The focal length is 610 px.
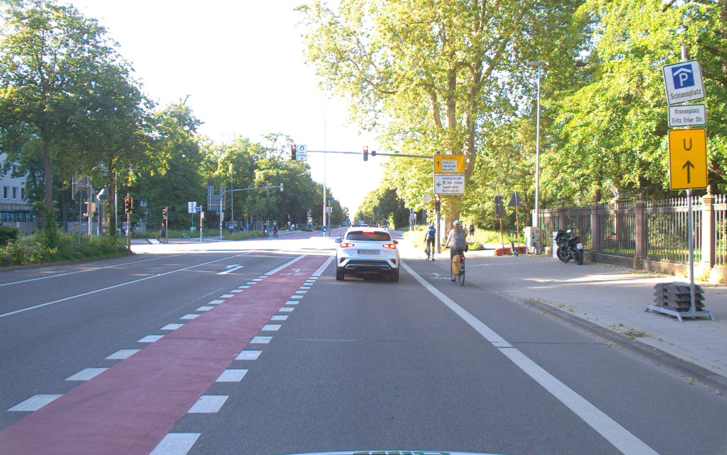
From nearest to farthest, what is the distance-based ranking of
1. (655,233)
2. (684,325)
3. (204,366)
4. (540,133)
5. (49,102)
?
(204,366) → (684,325) → (655,233) → (49,102) → (540,133)

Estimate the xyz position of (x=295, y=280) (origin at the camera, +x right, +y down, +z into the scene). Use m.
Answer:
(-2.05, 1.51, 17.09)

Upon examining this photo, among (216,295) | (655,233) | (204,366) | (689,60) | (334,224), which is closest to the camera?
(204,366)

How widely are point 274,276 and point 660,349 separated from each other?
1246 centimetres

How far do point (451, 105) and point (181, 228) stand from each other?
50.4 metres

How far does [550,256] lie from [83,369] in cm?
2200

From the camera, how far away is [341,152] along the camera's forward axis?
3556 centimetres

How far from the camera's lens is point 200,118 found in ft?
252

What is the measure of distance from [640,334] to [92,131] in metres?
24.4

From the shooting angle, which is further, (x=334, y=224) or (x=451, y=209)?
(x=334, y=224)

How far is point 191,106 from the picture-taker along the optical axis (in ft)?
258

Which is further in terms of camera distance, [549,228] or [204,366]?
[549,228]

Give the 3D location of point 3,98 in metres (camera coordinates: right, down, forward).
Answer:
(-14.44, -4.71, 24.12)

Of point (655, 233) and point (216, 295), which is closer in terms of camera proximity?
point (216, 295)

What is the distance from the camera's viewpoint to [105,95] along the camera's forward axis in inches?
1032

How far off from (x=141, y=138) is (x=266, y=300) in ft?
72.5

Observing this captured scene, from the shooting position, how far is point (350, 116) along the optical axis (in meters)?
35.1

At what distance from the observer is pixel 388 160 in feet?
136

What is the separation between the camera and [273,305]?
11.8 m

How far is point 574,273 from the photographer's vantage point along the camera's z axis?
1815 cm

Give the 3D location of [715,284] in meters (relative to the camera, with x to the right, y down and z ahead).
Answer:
(7.87, 1.31, 13.89)

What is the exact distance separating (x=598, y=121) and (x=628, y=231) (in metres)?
3.54

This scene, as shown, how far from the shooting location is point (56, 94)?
2656 cm
